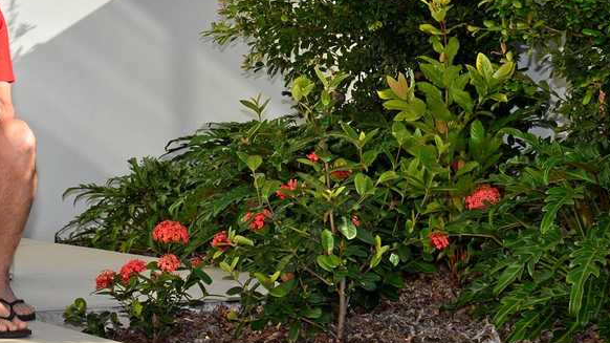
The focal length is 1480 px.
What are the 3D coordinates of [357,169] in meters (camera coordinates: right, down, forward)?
(0.18, -0.01, 4.92)

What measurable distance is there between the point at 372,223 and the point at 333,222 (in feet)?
0.54

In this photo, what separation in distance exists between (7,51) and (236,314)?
1.13 m

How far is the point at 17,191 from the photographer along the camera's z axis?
15.0ft

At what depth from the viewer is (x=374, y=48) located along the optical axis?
6525 mm

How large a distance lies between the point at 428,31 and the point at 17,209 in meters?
2.26

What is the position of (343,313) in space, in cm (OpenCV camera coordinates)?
(11, 43, 449)

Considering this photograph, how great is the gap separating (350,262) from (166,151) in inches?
159

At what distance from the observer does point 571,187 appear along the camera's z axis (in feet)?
14.7

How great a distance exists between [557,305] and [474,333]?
293 millimetres

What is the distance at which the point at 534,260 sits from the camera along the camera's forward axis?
4337mm

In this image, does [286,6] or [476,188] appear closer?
[476,188]

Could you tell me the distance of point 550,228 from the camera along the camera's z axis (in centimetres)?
433

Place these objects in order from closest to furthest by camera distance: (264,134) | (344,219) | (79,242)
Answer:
1. (344,219)
2. (264,134)
3. (79,242)

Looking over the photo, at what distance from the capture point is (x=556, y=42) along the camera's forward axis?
5.05 meters

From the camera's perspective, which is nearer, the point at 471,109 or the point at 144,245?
the point at 471,109

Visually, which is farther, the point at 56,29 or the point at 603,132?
the point at 56,29

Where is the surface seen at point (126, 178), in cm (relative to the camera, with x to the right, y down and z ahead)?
(-94, 4, 772)

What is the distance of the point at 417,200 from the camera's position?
4995mm

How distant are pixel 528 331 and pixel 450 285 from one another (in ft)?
2.10

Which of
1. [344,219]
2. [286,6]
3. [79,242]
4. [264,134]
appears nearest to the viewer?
[344,219]

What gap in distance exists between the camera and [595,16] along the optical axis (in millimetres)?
4563

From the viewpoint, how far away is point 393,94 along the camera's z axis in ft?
17.0
